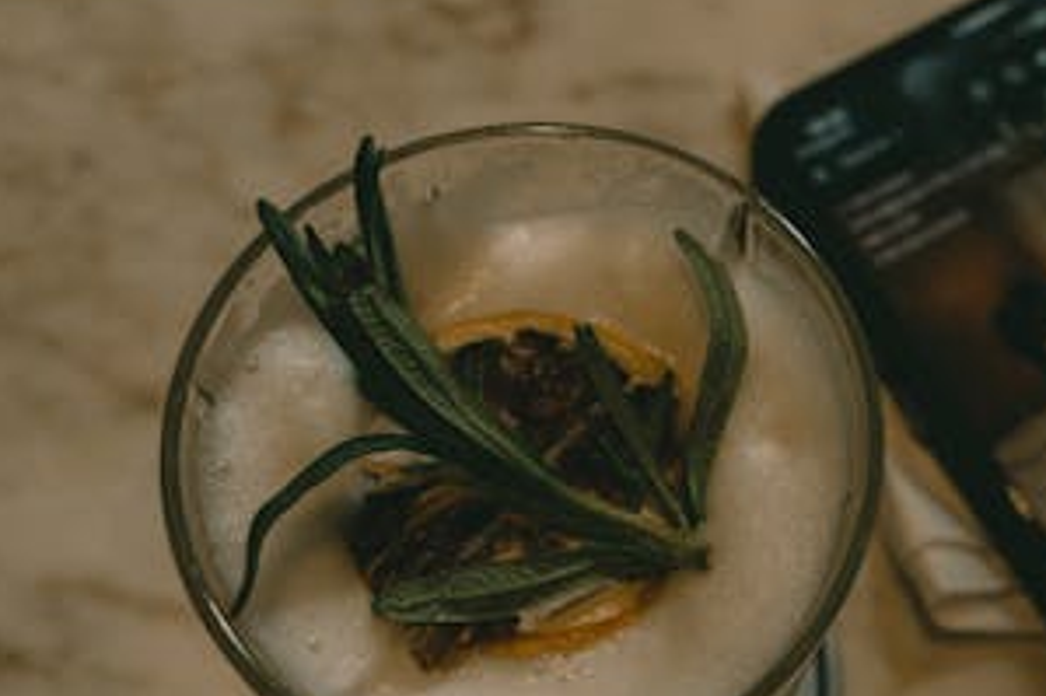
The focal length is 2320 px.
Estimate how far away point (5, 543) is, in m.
0.351
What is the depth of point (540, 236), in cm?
30.0
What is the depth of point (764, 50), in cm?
39.7
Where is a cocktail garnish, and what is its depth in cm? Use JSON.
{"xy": [505, 442], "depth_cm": 26.8}
